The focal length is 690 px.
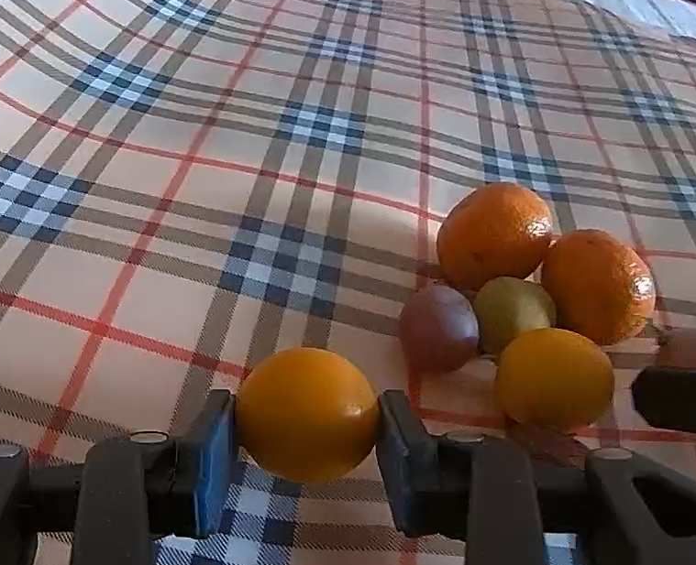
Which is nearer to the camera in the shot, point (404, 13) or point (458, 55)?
point (458, 55)

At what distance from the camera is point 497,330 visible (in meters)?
0.215

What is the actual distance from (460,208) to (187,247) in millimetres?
97

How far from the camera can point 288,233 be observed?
0.253m

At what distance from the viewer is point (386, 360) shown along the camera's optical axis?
219 mm

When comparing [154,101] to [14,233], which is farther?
[154,101]

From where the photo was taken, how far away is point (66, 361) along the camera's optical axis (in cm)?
18.8

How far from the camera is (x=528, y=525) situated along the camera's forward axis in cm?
7.8

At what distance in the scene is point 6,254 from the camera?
8.29 inches

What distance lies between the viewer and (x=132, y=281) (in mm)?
217

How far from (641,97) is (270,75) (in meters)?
0.239

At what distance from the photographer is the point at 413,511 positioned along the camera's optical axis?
10.4 centimetres

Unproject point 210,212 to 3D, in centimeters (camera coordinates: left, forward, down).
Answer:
(5.2, 25.2, -2.6)

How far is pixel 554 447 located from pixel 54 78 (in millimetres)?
262

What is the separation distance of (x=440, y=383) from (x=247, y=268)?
7.6cm

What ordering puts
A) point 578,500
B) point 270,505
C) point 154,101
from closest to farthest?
point 578,500 → point 270,505 → point 154,101

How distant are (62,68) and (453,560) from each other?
27.2cm

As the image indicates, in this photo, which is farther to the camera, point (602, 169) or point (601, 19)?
point (601, 19)

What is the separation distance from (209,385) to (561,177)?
8.27 inches

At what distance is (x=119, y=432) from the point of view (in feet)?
0.581

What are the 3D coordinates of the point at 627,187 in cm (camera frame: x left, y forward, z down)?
(-14.2, 32.3, -4.7)

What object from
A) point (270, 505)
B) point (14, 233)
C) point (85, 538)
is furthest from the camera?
point (14, 233)

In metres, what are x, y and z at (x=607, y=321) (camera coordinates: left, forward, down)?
(-0.087, 0.218, 0.014)
